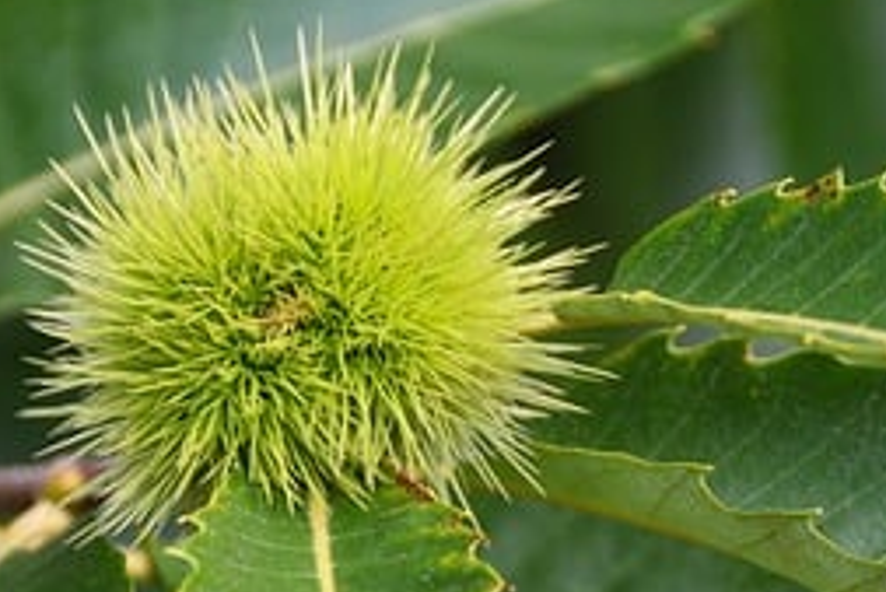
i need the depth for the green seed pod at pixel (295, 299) 35.4 centimeters
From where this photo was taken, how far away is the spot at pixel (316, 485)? 35.1 centimeters
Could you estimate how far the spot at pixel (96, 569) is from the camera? 35.7 centimeters
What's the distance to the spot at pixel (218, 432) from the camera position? 35.3 centimeters
